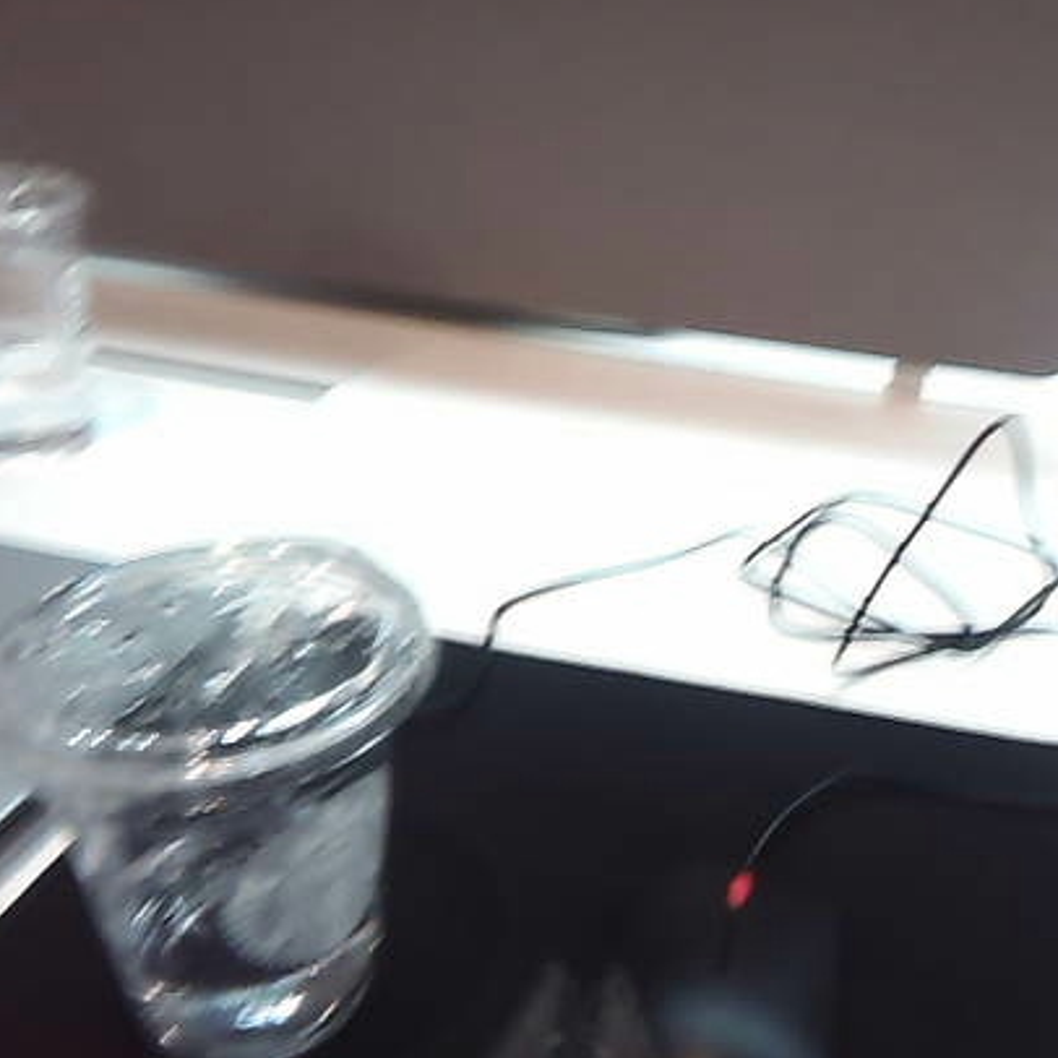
Going from the top of the image toward the bottom, which do you get to later: the coffee cup or the black mouse? Answer in JSON.
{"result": "the black mouse"}
Rotate this image 180 degrees: would the black mouse then appear higher than the coffee cup? Answer in JSON.
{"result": "yes"}
Sorting the black mouse and the coffee cup by pixel x in descending order, which comes first, the black mouse or the coffee cup? Answer in JSON.
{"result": "the black mouse"}
If the coffee cup is going to bump into the black mouse by moving sideways, it has to move which way in the picture, left or right? Answer in JSON.
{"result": "right"}
